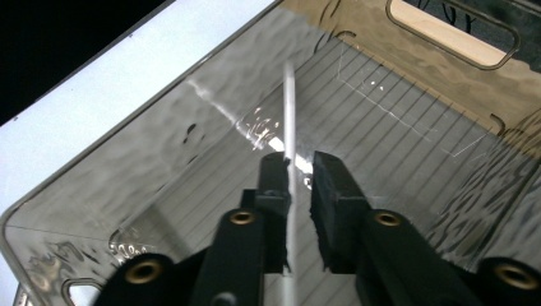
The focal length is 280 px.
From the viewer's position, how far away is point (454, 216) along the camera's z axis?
15.6 centimetres

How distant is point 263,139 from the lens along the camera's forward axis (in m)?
0.210

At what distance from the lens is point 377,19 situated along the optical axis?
8.53 inches

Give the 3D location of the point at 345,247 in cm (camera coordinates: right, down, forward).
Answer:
(2.0, 2.5, 7.3)

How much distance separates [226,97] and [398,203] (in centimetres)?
13.5

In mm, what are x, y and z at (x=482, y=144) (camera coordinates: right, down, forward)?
(146, -6, 190)

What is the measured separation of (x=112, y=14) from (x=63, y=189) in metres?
0.223

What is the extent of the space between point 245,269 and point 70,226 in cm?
14.9

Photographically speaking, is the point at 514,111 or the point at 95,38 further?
the point at 95,38

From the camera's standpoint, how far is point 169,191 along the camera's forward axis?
0.202 meters

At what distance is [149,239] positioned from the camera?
0.191 metres

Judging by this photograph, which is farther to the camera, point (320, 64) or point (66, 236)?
point (320, 64)

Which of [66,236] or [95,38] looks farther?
[95,38]

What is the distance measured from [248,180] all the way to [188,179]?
0.148 feet

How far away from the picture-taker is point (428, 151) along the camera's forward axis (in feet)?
0.631

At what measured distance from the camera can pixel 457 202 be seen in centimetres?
17.0

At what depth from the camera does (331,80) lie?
8.82 inches
